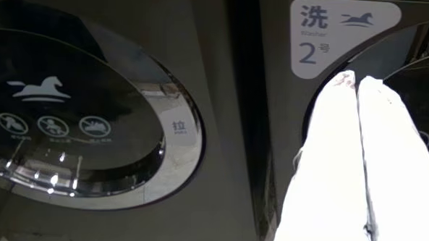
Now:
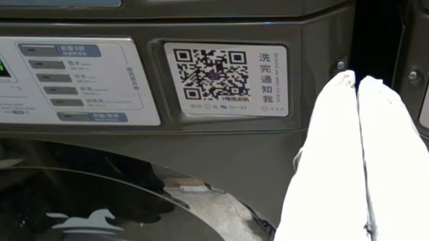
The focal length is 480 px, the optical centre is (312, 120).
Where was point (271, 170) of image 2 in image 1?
[173, 25]
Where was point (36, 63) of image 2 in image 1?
out of view
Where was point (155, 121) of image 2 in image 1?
out of view
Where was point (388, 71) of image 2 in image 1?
out of view
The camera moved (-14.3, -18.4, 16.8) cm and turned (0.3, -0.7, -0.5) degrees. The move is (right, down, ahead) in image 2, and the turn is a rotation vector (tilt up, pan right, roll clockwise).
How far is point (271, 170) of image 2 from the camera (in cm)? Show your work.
In image 1: (173, 25)
Lens distortion: small
Corrected for the turn = (173, 25) rotated by (-0.3, 0.7, 0.5) degrees = (180, 27)
Disparity in y = 27 - 170 = -143 px
Pixels from centre = 27 - 120 = -93 px
Depth = (focal length * move down - pixels from centre * move ahead) / disparity = (480 * (-18.4) - (-93) * 16.8) / (-143) = (-8832 - (-1562.4)) / (-143) = -7269.6 / (-143) = 50.8 cm
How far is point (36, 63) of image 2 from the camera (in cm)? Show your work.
In image 1: out of view, so can't triangulate
Depth by eye: about 38.1 cm
